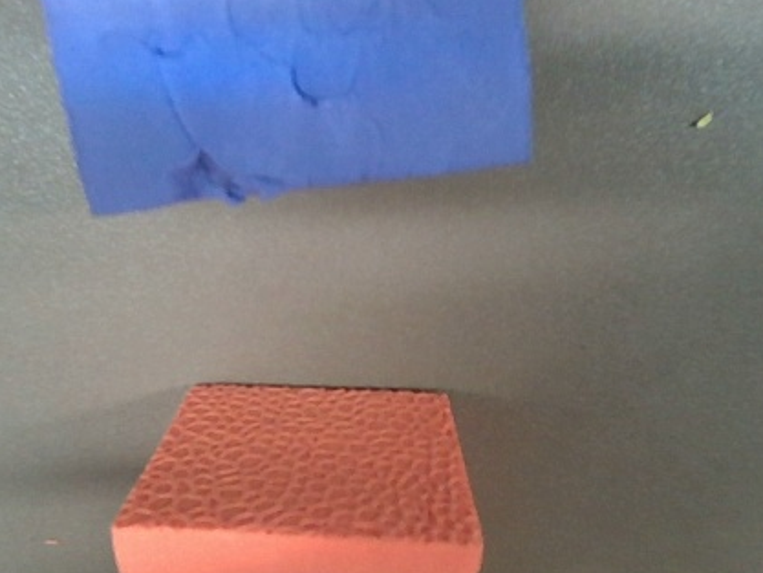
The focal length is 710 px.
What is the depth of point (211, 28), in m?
0.086
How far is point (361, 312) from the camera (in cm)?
16.1
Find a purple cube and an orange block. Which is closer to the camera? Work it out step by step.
Purple cube: pixel (284, 55), depth ≈ 8.8 cm
Orange block: pixel (291, 487), depth ≈ 12.5 cm
Comparison: 8.8 < 12.5
Closer: purple cube
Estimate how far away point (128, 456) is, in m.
0.172
